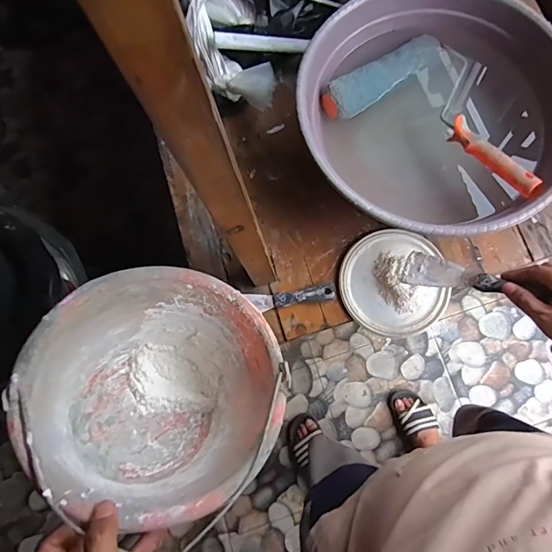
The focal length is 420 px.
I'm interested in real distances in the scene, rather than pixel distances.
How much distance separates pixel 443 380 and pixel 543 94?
0.939 meters

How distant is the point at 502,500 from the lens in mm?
307

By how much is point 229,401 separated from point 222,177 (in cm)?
31.4

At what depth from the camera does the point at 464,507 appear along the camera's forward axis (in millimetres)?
316

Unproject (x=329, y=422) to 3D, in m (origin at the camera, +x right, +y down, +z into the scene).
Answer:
(0.173, 0.465, 1.345)

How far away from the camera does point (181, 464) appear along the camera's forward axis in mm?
537

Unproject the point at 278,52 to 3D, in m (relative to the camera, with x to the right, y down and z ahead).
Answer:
(0.007, -0.407, 0.768)

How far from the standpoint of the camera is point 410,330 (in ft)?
2.193

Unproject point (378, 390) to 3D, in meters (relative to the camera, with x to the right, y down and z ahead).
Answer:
(0.332, 0.367, 1.344)

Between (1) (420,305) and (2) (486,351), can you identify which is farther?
(2) (486,351)

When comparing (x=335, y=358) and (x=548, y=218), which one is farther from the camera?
(x=335, y=358)

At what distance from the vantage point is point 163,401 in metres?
0.556

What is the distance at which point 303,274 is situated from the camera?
71.0 cm

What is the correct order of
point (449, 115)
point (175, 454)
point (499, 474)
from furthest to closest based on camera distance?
1. point (449, 115)
2. point (175, 454)
3. point (499, 474)

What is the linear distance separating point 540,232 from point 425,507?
21.85 inches

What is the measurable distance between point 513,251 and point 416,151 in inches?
9.42

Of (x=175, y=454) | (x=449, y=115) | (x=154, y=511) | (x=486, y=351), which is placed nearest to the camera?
(x=154, y=511)

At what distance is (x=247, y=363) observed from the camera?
1.671 ft

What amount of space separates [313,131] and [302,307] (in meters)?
0.275

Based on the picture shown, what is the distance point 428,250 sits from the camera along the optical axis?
2.251 ft

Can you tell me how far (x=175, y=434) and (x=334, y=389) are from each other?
88.7cm

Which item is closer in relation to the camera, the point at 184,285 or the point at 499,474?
the point at 499,474

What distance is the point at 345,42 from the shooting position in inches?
26.76
